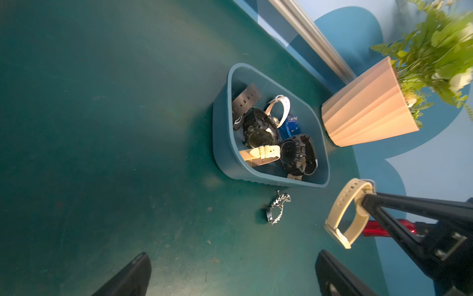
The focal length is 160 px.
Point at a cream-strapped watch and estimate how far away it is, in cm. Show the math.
Pixel: (357, 188)
Edges: (334, 203), (368, 220)
Size in pixels = √((368 - 334)² + (220 - 203)²) = 38 px
Real size ≈ 4.3 cm
Depth = focal length · real size / size in pixels = 160 · 4.3 / 38 = 18.1 cm
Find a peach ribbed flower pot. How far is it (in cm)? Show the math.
Pixel: (365, 113)
Edges: (352, 81), (376, 140)
Size in pixels = √((376 - 352)² + (140 - 81)²) = 64 px
Real size ≈ 16.8 cm
Depth = focal length · real size / size in pixels = 160 · 16.8 / 64 = 42.0 cm
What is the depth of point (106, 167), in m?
0.166
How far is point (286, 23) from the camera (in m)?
0.425
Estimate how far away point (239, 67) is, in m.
0.230
